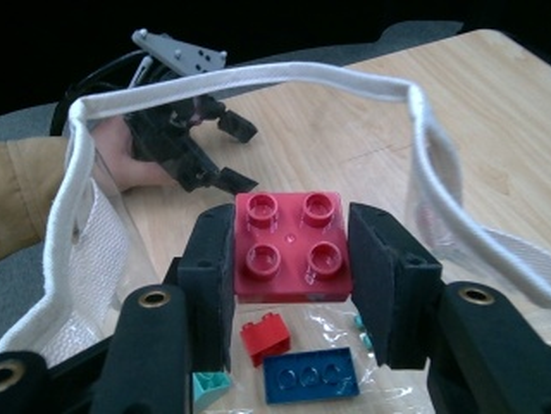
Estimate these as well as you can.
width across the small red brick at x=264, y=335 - 3.4cm
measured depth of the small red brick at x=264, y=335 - 26.3cm
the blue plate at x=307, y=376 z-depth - 26.2cm
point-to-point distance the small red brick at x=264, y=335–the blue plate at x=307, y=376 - 4.2cm
